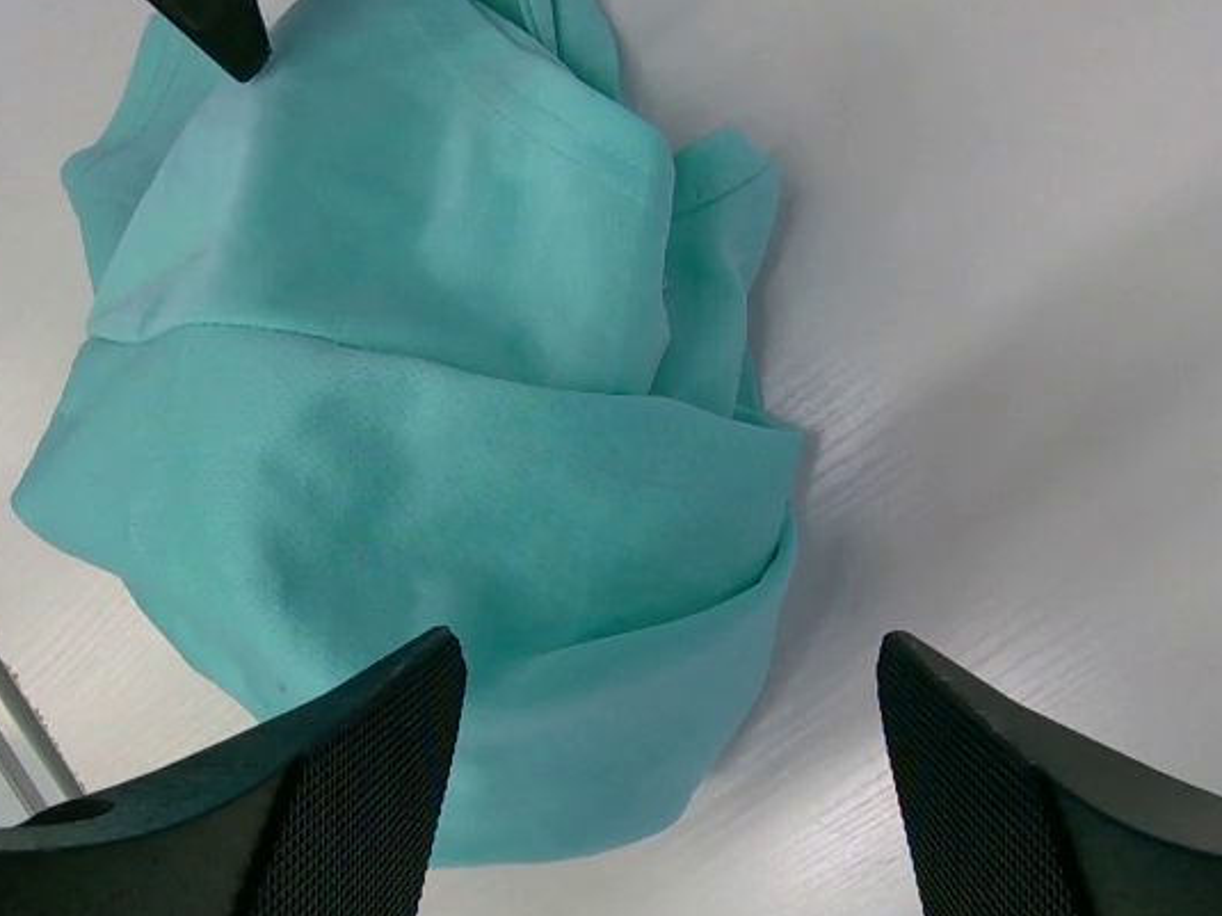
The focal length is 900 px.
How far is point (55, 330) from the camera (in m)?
0.312
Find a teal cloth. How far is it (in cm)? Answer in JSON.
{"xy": [412, 375], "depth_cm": 18.2}
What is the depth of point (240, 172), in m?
0.206
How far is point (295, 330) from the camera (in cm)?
18.4
